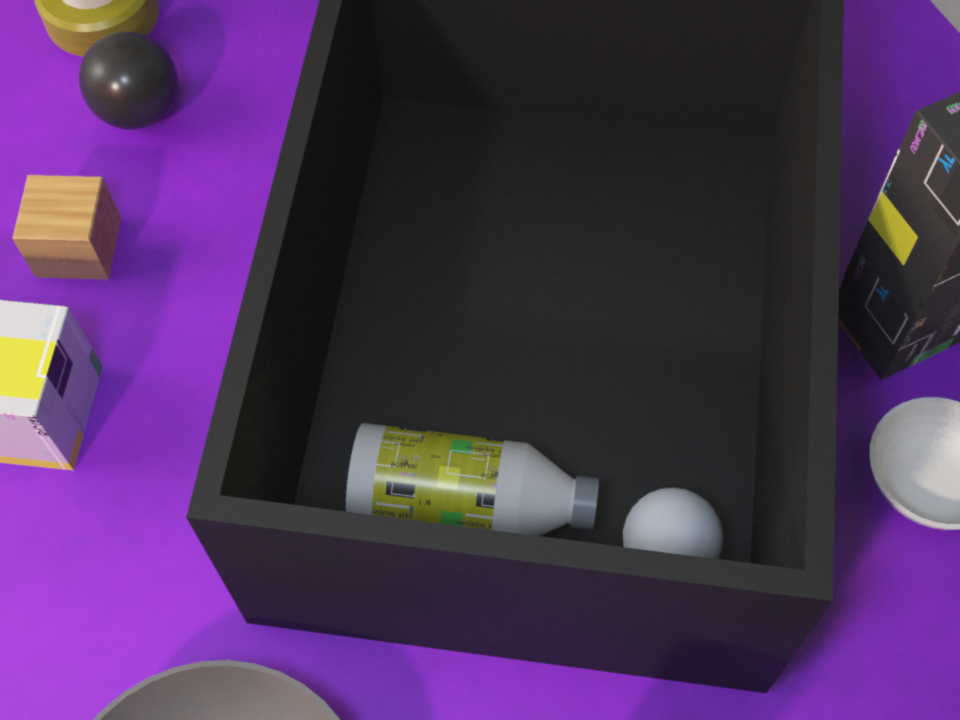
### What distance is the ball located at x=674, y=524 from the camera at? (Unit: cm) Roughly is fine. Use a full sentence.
The picture puts the ball located at x=674, y=524 at a depth of 74 cm.

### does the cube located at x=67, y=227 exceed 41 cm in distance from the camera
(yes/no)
Yes.

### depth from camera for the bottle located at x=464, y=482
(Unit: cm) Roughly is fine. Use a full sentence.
In this image, the depth of the bottle located at x=464, y=482 is roughly 75 cm.

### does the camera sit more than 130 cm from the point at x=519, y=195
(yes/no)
No.

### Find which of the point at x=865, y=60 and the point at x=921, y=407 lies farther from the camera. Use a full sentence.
In terms of distance to the camera, between the point at x=865, y=60 and the point at x=921, y=407 the larger belongs to the point at x=865, y=60.

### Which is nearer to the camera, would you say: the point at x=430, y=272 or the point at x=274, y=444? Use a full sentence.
Between the point at x=430, y=272 and the point at x=274, y=444, the one closer to the camera is the point at x=274, y=444.

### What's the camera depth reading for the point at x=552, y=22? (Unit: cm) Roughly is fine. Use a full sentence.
The camera sees the point at x=552, y=22 at a depth of 86 cm.

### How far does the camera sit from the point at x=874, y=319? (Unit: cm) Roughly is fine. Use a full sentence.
From the lens, the point at x=874, y=319 is about 82 cm away.

